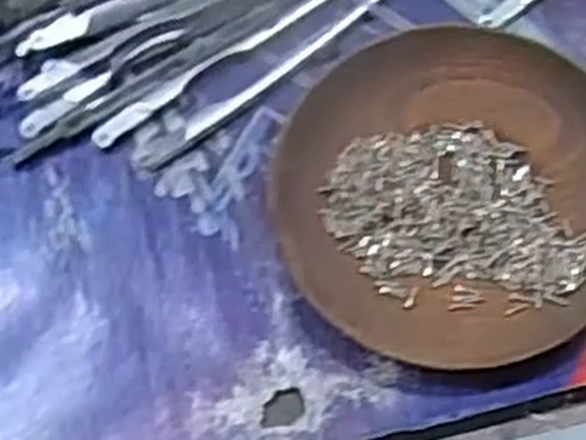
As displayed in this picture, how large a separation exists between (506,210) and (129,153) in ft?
0.424

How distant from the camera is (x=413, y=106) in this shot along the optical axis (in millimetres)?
334

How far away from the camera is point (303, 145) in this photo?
0.326 m

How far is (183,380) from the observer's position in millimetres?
314

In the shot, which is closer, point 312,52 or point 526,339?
point 526,339

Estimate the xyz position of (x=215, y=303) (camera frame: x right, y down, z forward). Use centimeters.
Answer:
(-2.5, 2.7, 32.3)

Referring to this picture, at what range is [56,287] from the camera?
0.332m

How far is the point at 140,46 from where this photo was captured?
352mm

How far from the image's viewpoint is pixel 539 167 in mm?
320

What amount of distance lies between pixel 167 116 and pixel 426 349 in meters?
0.123

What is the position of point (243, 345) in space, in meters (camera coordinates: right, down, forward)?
(-0.015, 0.040, 0.316)

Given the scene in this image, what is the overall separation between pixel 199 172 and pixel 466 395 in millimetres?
118

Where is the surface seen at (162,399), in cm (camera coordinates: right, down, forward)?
(-4.0, 5.6, 31.2)

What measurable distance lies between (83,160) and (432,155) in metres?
0.118

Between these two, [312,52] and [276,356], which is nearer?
[276,356]

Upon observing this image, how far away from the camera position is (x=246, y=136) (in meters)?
0.345

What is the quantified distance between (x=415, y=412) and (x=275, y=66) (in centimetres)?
13.2

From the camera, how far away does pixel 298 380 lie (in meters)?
0.308

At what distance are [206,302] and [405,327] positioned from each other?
6.6 centimetres

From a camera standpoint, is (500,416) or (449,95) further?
(449,95)

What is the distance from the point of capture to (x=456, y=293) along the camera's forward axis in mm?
307
